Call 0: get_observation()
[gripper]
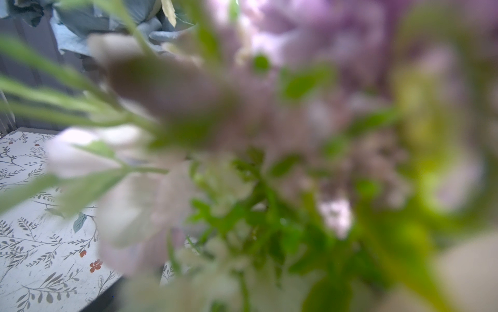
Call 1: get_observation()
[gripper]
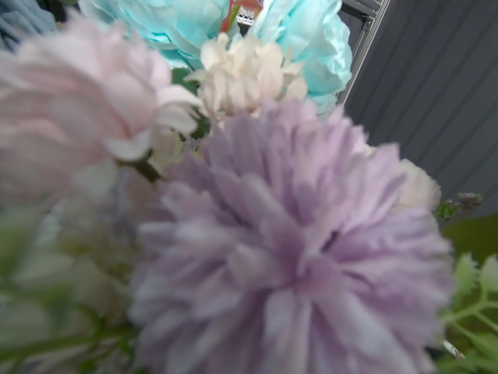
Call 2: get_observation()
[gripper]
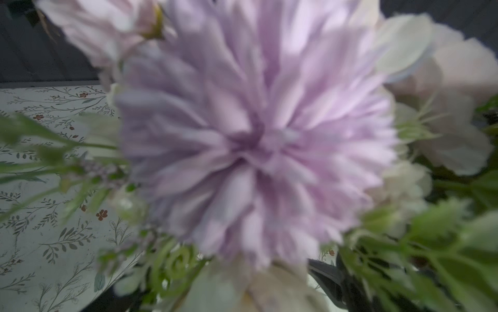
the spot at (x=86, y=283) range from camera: 25.2 cm
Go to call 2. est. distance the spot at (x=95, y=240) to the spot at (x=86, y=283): 5.5 cm
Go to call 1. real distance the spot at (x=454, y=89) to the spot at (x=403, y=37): 20.4 cm
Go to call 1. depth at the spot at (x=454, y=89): 48.9 cm
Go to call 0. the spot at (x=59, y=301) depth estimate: 23.4 cm
